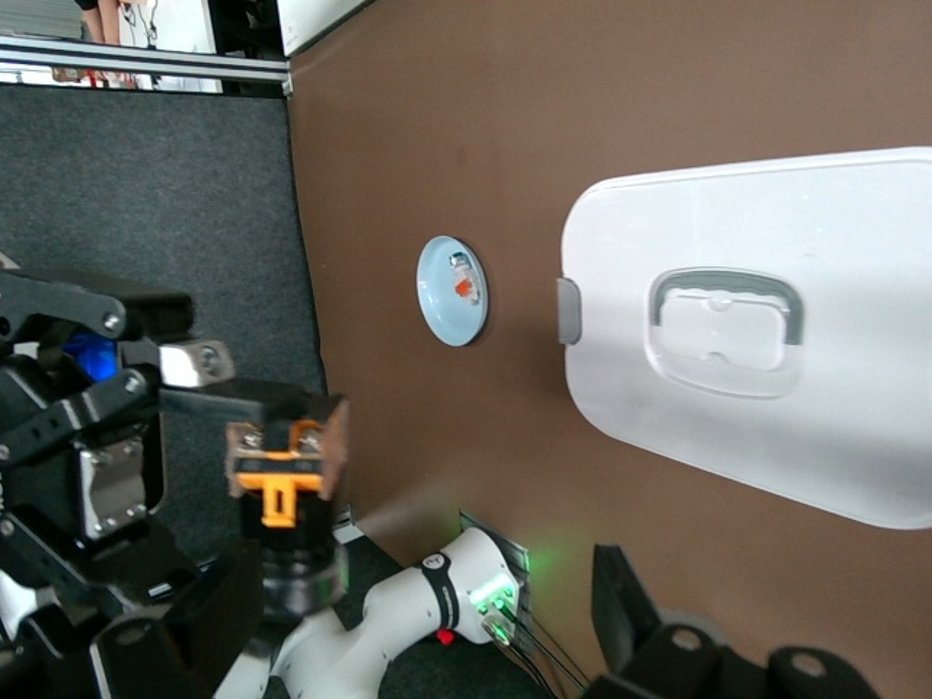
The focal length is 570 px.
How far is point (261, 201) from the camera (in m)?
1.401
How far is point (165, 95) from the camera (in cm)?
125.8
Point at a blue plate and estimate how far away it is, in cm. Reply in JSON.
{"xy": [452, 280], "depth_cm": 93.8}
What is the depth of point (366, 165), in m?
1.122
